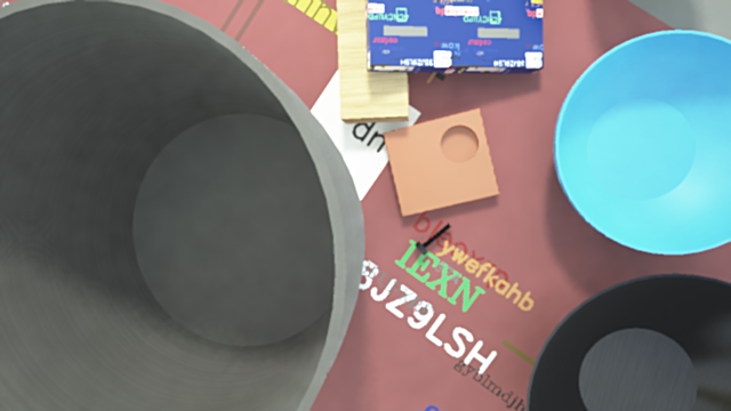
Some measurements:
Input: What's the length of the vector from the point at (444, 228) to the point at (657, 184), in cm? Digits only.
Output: 13.3
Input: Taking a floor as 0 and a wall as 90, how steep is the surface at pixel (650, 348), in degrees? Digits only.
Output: 0
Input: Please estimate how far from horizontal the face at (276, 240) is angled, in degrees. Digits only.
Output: 0
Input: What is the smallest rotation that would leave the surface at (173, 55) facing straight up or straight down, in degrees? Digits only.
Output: 86
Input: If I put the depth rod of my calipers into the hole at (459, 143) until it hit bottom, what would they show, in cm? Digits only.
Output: 0.6
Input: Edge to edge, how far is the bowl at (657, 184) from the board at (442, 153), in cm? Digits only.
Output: 3.7
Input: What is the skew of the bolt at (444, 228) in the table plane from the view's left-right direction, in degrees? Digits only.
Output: 40
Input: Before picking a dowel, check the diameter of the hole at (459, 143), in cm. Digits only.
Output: 2.4
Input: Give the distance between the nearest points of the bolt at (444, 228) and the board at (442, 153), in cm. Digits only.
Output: 1.1
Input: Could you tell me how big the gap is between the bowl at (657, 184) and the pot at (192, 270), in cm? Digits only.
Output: 11.2
